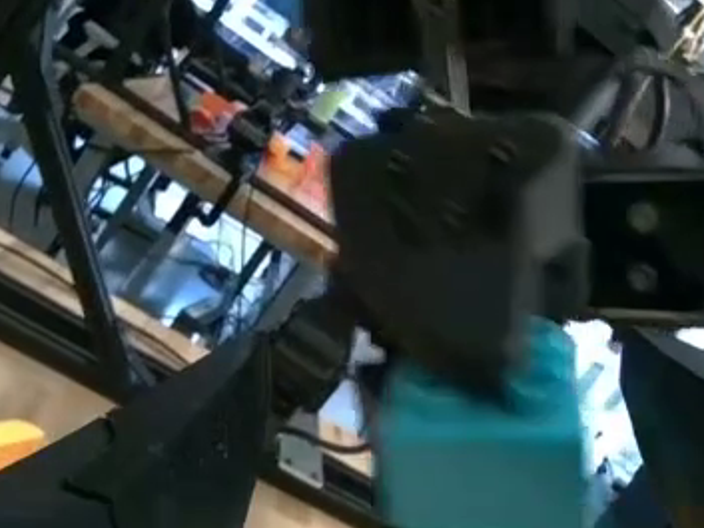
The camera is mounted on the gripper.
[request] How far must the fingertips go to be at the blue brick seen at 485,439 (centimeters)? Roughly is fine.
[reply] About 2 cm.
